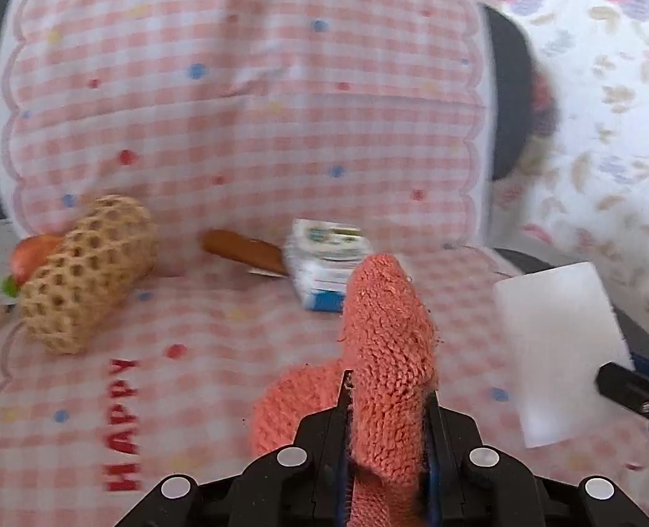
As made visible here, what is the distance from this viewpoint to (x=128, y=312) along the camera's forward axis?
0.986 ft

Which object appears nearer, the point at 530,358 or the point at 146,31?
the point at 530,358

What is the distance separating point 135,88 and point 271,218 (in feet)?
0.660

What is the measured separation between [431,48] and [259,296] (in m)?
0.343

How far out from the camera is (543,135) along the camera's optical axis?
2.060 ft

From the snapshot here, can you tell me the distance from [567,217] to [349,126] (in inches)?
19.36

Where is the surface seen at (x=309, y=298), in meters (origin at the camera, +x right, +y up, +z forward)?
(-0.013, -0.028, 0.313)

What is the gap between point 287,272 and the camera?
0.359m

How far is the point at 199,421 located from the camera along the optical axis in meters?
0.208

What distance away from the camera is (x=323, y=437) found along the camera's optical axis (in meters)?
0.081

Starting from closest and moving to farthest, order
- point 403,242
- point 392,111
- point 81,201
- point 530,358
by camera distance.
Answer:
point 530,358 < point 81,201 < point 392,111 < point 403,242

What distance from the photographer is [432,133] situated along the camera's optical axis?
429 millimetres

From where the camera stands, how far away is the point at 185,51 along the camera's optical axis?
0.288 metres

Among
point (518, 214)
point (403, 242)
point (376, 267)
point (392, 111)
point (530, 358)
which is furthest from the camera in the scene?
point (518, 214)

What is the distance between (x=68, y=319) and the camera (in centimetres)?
22.6

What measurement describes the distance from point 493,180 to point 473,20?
0.230 meters

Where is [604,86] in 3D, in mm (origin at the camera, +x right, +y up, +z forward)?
(479, 333, 488)

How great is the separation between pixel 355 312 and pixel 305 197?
1.020 feet

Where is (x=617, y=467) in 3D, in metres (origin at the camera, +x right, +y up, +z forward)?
(0.216, -0.154, 0.193)

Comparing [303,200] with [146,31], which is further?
[303,200]

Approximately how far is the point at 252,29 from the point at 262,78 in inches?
2.10

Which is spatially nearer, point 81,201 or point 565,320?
point 565,320

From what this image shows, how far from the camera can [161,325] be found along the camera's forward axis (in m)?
0.287
